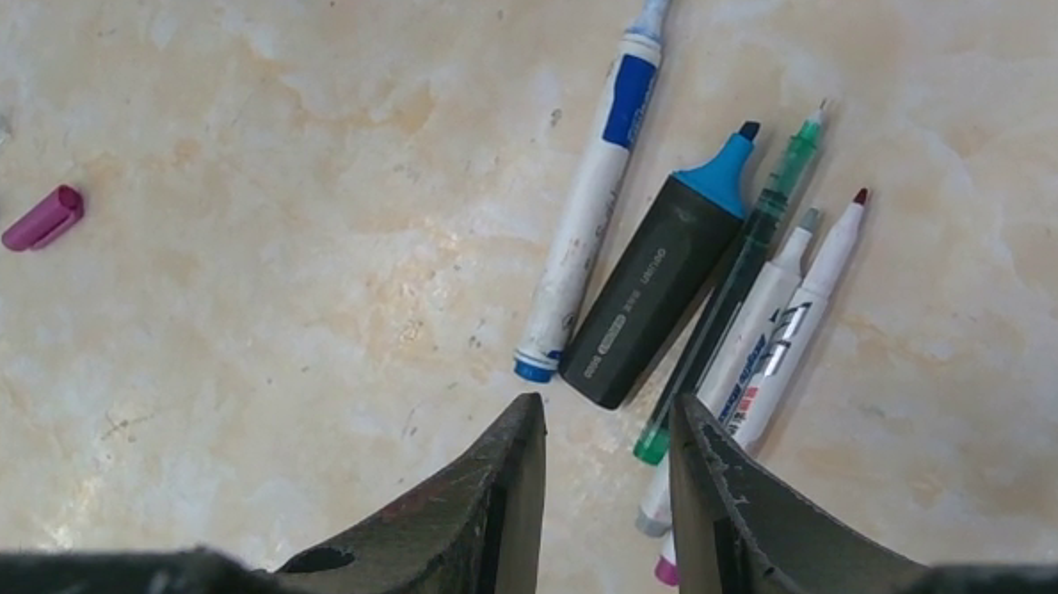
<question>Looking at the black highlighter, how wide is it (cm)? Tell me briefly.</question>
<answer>Somewhere near 2.6 cm.</answer>
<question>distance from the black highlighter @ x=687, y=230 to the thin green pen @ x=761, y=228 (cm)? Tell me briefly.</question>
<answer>The distance is about 2.3 cm.</answer>
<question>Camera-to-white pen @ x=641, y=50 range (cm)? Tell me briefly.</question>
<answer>Roughly 24.1 cm from the viewpoint.</answer>
